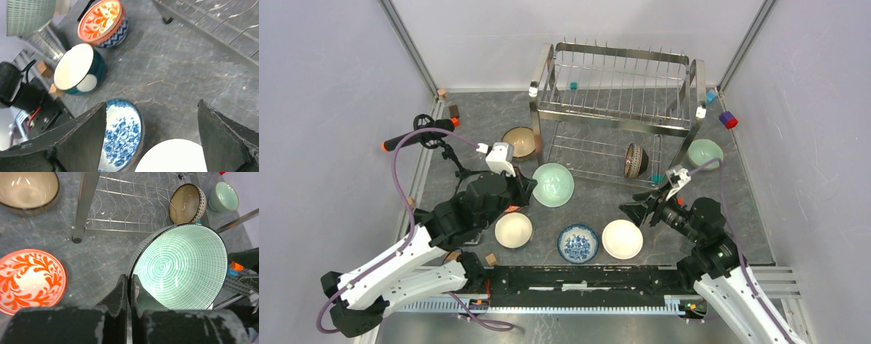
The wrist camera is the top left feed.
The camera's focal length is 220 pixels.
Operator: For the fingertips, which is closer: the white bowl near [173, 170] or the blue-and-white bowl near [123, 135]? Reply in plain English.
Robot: Closest is the white bowl.
